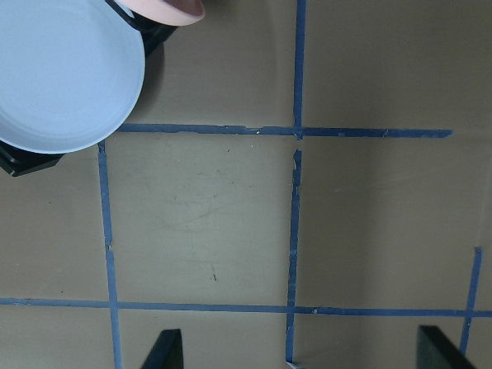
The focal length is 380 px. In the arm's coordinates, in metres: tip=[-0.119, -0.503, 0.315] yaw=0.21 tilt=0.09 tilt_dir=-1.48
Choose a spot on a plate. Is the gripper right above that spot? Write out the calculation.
Plate: pixel (72, 65)
Where the gripper would land: (280, 193)
Error right in the picture ≈ -0.232 m
Error up in the picture ≈ 0.156 m
Picture right, in the arm's axes = (cos(yaw), sin(yaw)) = (cos(0.21), sin(0.21)) = (0.978, 0.208)
Picture up, in the arm's axes = (-sin(yaw), cos(yaw)) = (-0.208, 0.978)
Move = error right · picture right + error up · picture up = -0.232 · (0.978, 0.208) + 0.156 · (-0.208, 0.978) = (-0.259, 0.104) m
New position = tip + move = (-0.119, -0.503) + (-0.259, 0.104) = (-0.378, -0.399) m
Length of the move = √((-0.259)² + 0.104²) = 0.279 m
Lined up (within 0.02 m)? 0.279 ≥ 0.02, so no
